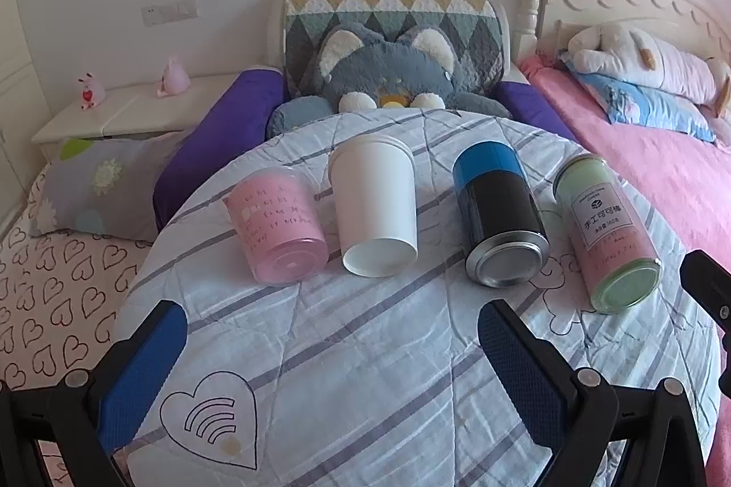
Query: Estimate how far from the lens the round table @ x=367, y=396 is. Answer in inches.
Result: Approximately 7.3 in.
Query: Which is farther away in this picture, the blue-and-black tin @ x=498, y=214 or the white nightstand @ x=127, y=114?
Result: The white nightstand is deeper.
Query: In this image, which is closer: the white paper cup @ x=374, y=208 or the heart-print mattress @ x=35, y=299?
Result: The closer one is the white paper cup.
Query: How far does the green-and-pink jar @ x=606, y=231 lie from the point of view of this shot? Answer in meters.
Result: Roughly 0.200 m.
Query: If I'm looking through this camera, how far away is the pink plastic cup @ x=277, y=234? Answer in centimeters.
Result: Estimated at 22.4 cm.
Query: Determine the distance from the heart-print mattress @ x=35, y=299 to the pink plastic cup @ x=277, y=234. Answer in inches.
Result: Roughly 38.2 in in a straight line.
